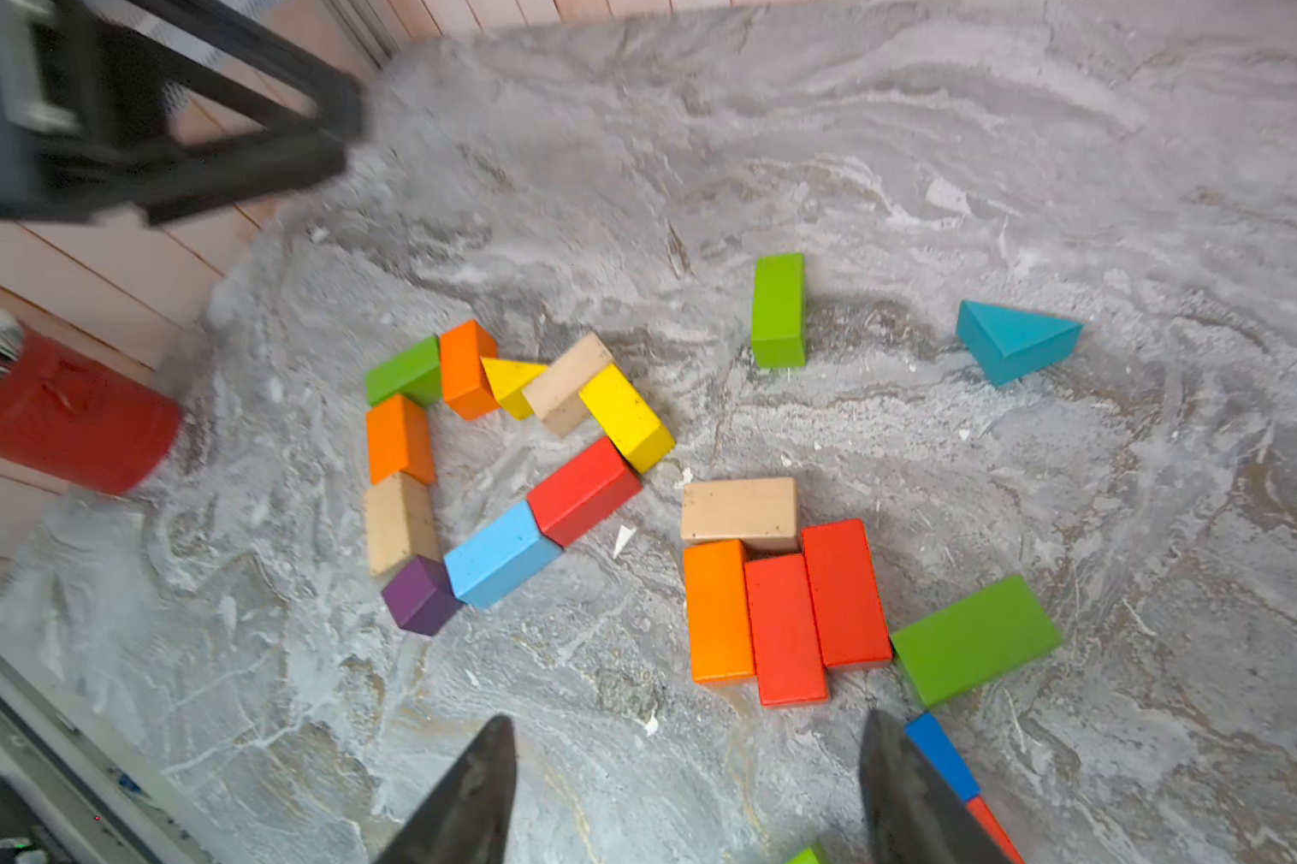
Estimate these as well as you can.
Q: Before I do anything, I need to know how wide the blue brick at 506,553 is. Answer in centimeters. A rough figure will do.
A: About 4 centimeters.
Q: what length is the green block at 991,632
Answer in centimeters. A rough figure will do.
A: About 6 centimeters.
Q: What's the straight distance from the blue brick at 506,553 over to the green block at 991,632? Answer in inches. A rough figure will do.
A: About 10 inches.
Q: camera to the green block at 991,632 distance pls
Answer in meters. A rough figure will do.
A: About 0.24 meters.
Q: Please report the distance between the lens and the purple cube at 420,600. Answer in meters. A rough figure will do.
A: About 0.33 meters.
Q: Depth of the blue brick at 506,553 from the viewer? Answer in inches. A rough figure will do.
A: About 13 inches.
